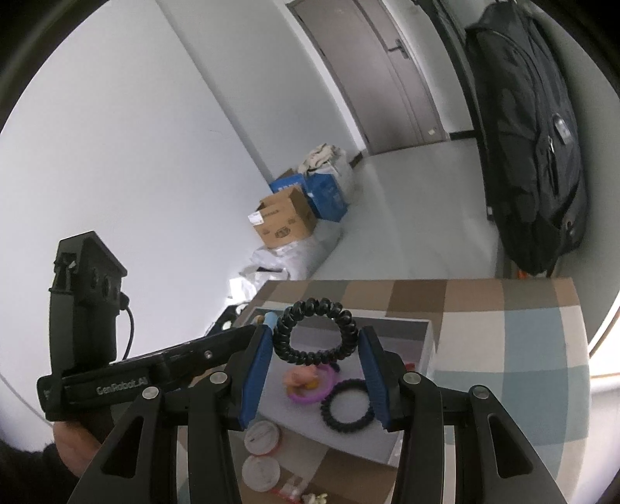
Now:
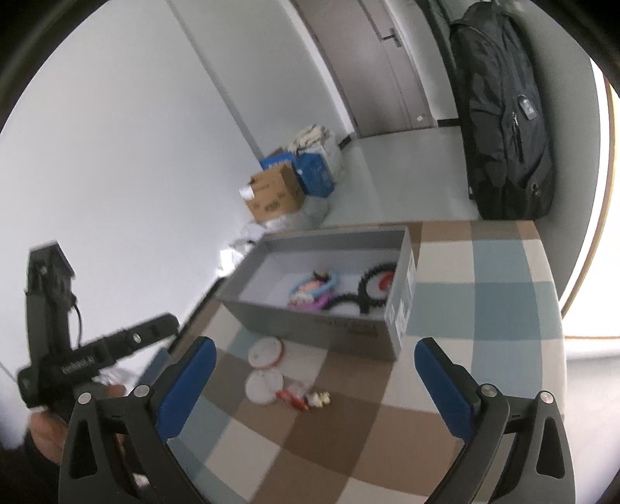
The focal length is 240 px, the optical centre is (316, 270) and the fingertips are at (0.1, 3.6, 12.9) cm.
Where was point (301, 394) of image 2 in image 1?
[297, 494]
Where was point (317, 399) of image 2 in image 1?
[314, 500]
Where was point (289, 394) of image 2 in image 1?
[284, 495]
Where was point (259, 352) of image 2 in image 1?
[255, 436]
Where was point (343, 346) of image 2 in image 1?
[345, 448]
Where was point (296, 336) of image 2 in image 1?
[295, 429]
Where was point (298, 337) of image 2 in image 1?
[297, 430]
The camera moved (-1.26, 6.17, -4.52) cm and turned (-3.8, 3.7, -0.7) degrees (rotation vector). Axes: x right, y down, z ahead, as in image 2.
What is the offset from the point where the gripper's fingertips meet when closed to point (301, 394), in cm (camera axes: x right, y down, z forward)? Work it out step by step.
Same point in image 1: (297, 494)
Lens distortion: too large to triangulate
Depth by eye ~ 18.2 cm
Right of the camera ~ -1.2 cm
Down from the camera ~ 10.5 cm
Offset = (right, down, depth) - fingertips = (-1.2, 10.5, 18.2) - (0.1, 3.6, 12.9) = (-1.3, 6.9, 5.3) cm
Is that point where the fingertips would close? no
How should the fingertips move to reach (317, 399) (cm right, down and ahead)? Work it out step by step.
Same point in image 1: (314, 500)
Lens distortion: too large to triangulate
Depth by eye ~ 17.2 cm
Right of the camera ~ 0.1 cm
Down from the camera ~ 10.3 cm
Offset = (right, down, depth) - fingertips = (0.1, 10.3, 17.2) - (0.1, 3.6, 12.9) = (0.0, 6.7, 4.3) cm
Is that point where the fingertips would close? no
